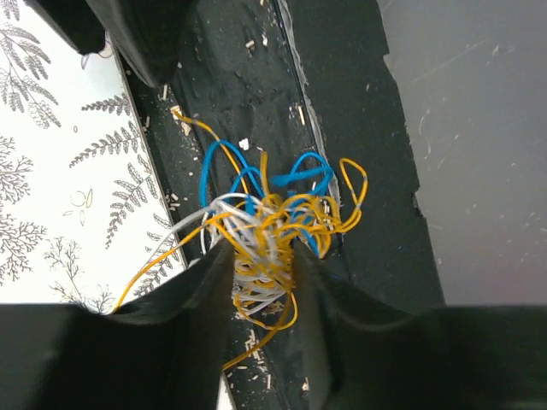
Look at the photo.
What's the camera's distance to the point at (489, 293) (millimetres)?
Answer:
223 mm
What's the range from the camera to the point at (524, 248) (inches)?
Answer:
8.9 in
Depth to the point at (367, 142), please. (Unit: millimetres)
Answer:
192 mm
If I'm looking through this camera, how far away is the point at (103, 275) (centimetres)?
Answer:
16.8 cm
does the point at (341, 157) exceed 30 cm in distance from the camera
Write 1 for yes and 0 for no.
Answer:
0
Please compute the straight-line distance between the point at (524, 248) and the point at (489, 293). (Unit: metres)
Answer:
0.040 m
